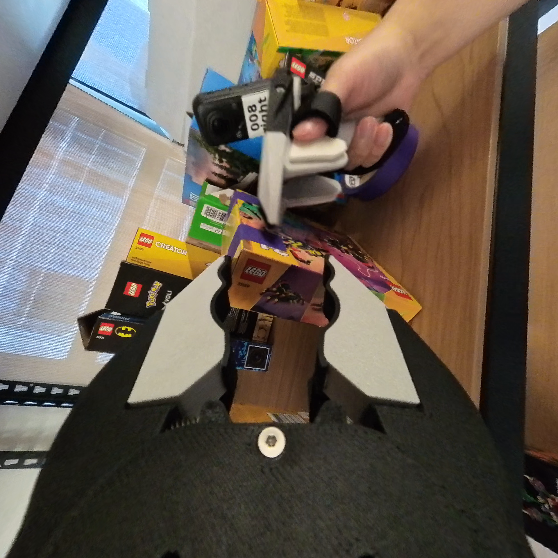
From the camera, how far is the purple tape roll @ (x=393, y=169), in centimeters?
Answer:
25.2 cm
farther from camera: the purple tape strip @ (x=256, y=238) or the black rack post @ (x=513, y=211)?
Answer:
the black rack post
Find the distance between the wooden shelf @ (x=437, y=241) and the camera. [centimeters]
Answer:
19.8 cm
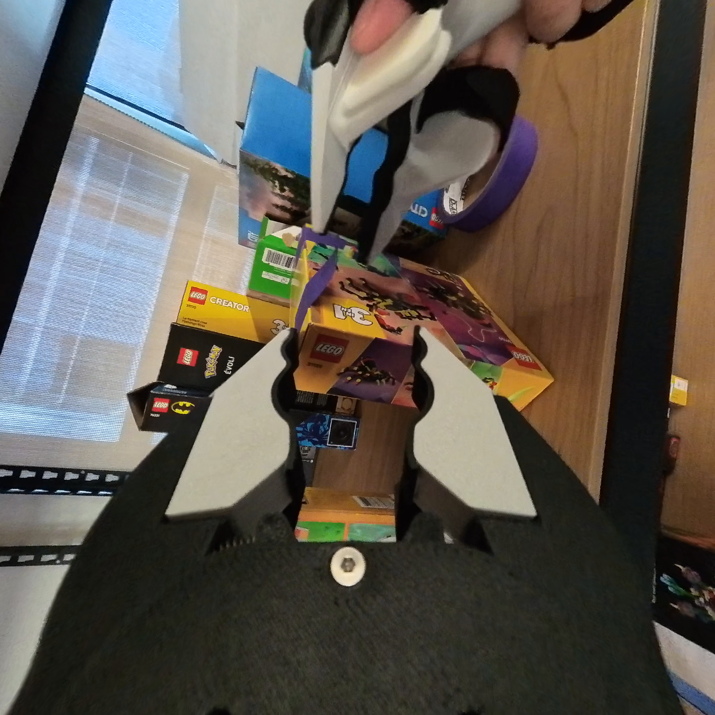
From the camera, how far is the black frame post @ (x=650, y=270), in centimeters?
Answer:
17.6 cm
farther from camera: the purple tape roll @ (x=503, y=186) or the yellow toy box @ (x=445, y=309)?
Answer:
the purple tape roll
Find the distance between the blue box @ (x=278, y=155) and the camera. [centimeters]
Answer:
26.5 cm
